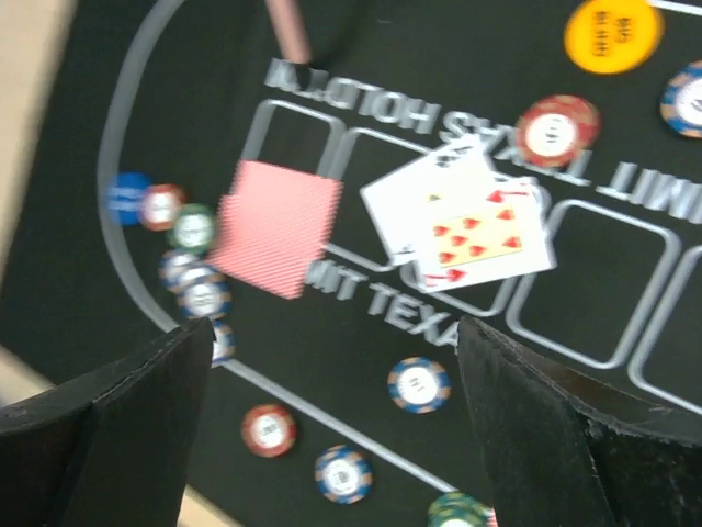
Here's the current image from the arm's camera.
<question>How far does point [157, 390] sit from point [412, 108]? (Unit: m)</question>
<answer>About 0.292 meters apart.</answer>
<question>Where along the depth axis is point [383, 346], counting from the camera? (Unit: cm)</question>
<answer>Around 35.3 centimeters.</answer>
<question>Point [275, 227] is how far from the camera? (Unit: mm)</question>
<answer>Around 381 millimeters.</answer>
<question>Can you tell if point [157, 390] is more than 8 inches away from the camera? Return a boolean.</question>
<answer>False</answer>
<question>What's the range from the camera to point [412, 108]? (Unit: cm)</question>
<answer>Around 34.3 centimeters.</answer>
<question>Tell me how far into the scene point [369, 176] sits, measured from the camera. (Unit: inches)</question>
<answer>13.9 inches, roughly.</answer>
